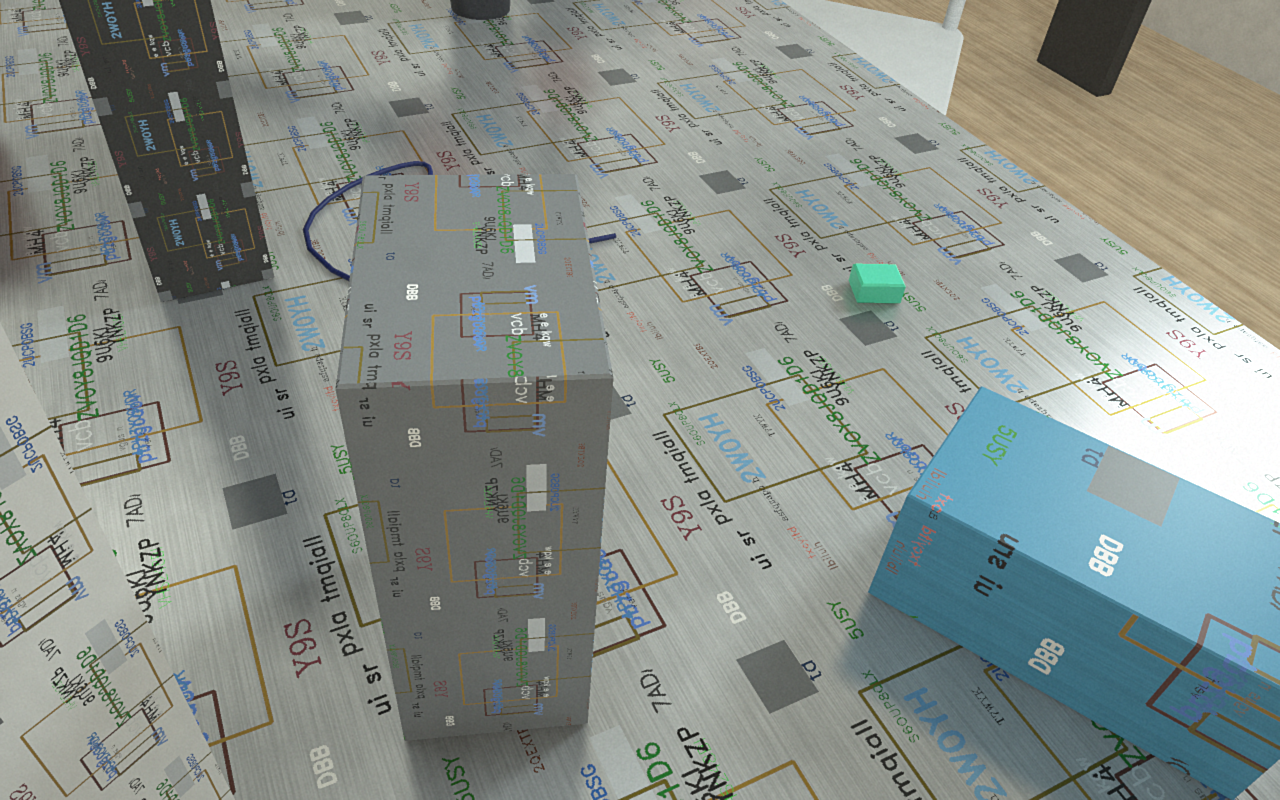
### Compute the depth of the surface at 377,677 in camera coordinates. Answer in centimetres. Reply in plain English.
From where the picture was taken, the surface at 377,677 is about 33.7 cm away.

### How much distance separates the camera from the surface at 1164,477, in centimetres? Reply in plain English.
Along the camera's viewing axis, the surface at 1164,477 is 35.4 cm out.

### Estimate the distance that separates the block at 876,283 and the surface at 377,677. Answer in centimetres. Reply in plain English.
Measured point to point, the block at 876,283 and the surface at 377,677 are 32.3 cm apart.

